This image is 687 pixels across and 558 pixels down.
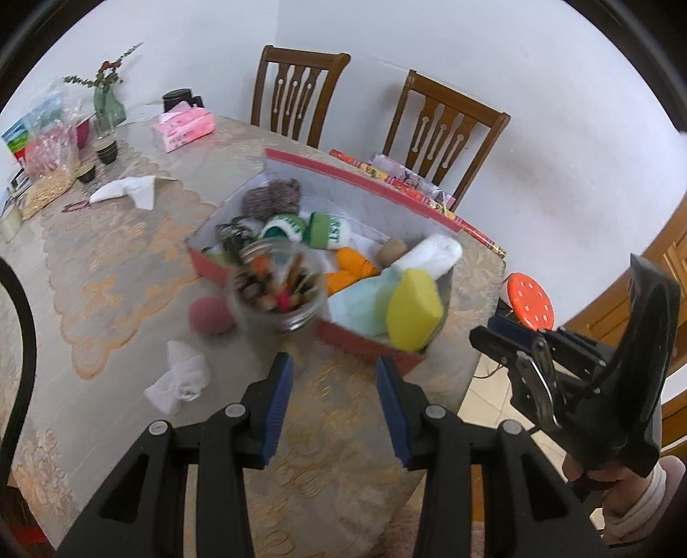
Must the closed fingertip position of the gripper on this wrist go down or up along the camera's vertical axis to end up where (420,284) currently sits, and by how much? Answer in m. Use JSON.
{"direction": "up", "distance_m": 0.042}

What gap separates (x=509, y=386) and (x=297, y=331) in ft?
4.485

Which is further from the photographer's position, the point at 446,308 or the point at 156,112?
the point at 156,112

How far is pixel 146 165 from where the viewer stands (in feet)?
1.346

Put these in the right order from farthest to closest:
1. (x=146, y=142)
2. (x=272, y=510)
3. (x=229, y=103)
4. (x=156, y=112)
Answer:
(x=229, y=103), (x=156, y=112), (x=146, y=142), (x=272, y=510)

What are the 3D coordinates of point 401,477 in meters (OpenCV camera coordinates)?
(0.067, 0.178, 0.203)

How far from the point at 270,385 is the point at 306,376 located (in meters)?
0.162

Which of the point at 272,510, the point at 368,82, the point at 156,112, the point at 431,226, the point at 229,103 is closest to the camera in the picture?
the point at 272,510

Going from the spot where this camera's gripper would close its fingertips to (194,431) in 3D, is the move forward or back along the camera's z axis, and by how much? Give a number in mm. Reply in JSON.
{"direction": "back", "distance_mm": 62}

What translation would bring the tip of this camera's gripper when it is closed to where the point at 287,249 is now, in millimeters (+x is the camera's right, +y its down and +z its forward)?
(-28, -62, 31)

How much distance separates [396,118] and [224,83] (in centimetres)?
89.1

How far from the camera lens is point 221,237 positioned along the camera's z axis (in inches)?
11.36

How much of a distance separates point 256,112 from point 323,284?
1176 mm

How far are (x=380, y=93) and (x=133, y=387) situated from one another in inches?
49.58

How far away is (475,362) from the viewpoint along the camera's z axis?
283mm

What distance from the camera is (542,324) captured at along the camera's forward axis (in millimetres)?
756

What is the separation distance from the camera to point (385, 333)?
0.894 ft

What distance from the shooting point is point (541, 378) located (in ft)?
0.330

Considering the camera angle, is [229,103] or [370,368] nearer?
[370,368]

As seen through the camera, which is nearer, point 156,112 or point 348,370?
point 348,370

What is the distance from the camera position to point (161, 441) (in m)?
0.058

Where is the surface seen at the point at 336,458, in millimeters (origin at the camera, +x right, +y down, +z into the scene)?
(4, 152, 208)

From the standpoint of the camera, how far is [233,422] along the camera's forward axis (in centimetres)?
7.0

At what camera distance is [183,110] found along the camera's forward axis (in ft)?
1.442

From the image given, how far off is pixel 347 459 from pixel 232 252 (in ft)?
0.825

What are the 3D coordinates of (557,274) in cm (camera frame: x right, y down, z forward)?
(106.3, -8.6, 90.1)

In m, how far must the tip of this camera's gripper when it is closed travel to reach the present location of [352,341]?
0.115
